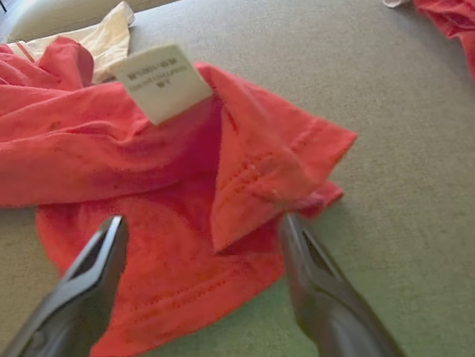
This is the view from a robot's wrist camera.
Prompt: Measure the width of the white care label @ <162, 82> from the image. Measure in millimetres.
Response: 25 millimeters

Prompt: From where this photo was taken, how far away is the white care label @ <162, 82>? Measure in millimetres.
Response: 139 millimeters

